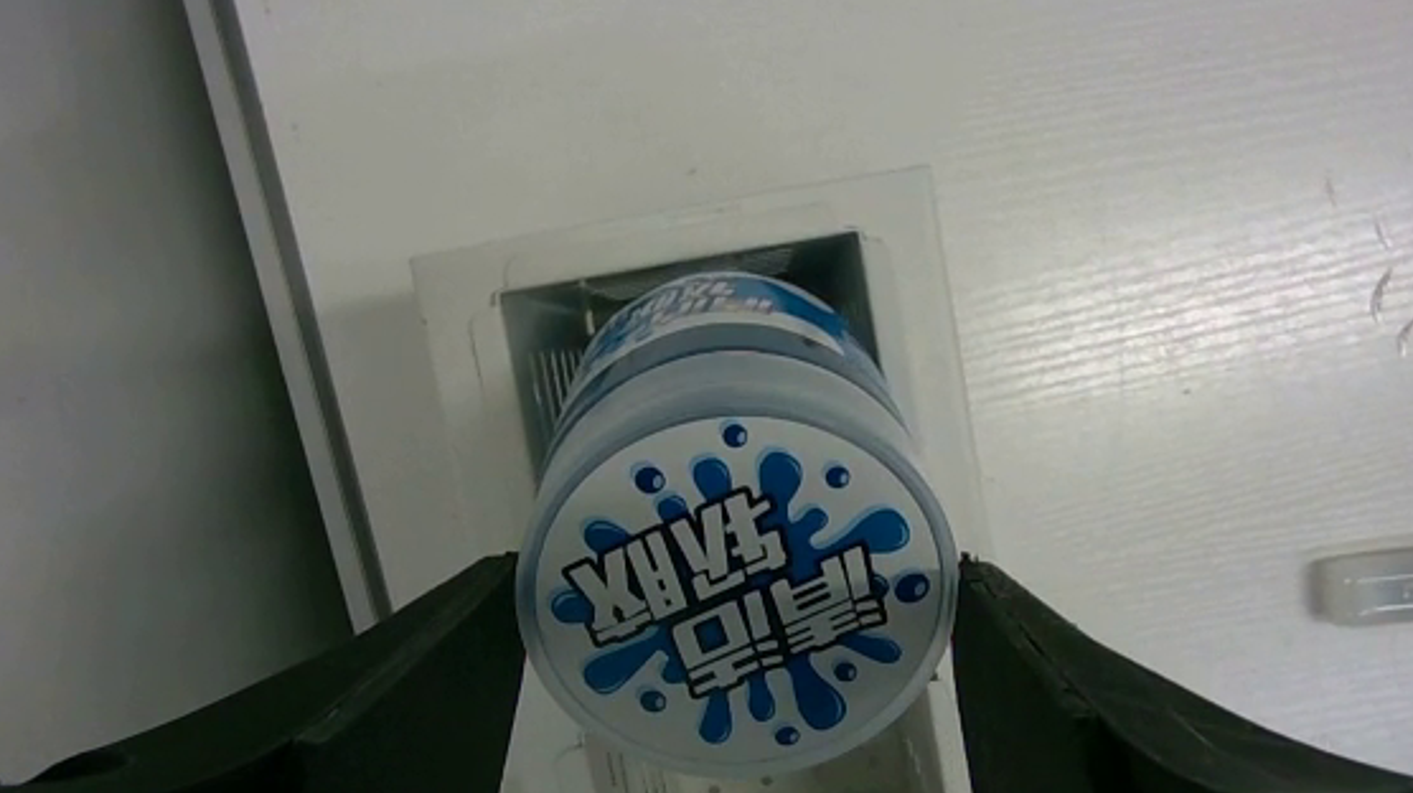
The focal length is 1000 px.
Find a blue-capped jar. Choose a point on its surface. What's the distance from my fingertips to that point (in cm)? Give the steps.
Where the fingertips would meet: pixel (731, 582), depth ≈ 14.9 cm
Blue-capped jar: pixel (735, 560), depth ≈ 13.6 cm
Ahead = object depth - fingertip depth = 13.6 - 14.9 = -1.3 cm
Right of the fingertips ≈ 0.1 cm
Down from the fingertips ≈ -0.5 cm
Total distance = √(ahead² + right² + down²) = √((-1.3)² + 0.1² + (-0.5)²) = 1.4 cm
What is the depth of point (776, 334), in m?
0.152
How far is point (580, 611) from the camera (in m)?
0.137
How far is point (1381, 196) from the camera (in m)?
0.325
